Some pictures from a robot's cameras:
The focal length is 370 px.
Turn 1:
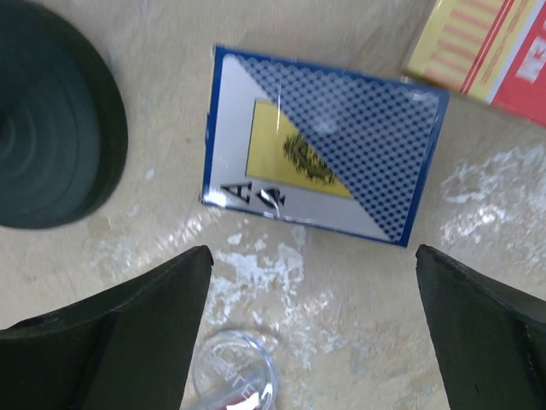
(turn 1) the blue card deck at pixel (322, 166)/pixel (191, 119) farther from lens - Pixel (191, 119)
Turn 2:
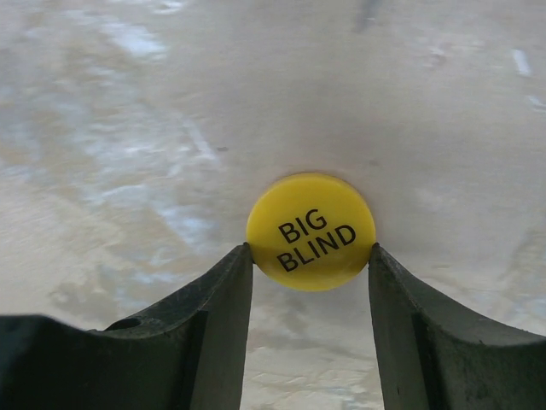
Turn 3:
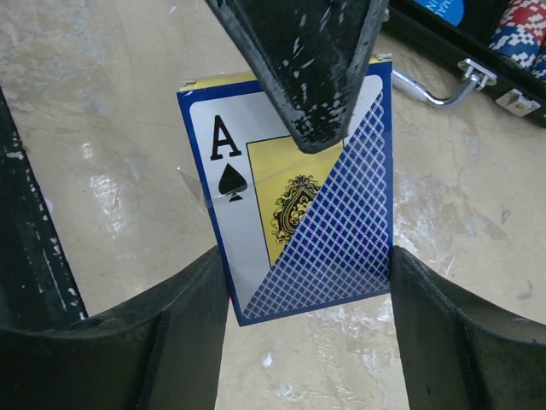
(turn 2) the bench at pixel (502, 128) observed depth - 12.2 cm
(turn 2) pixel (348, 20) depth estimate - 11.6 cm
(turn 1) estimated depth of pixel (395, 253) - 17.2 cm
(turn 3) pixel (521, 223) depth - 30.7 cm
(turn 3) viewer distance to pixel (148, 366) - 7.1 cm
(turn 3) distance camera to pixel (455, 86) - 31.9 cm
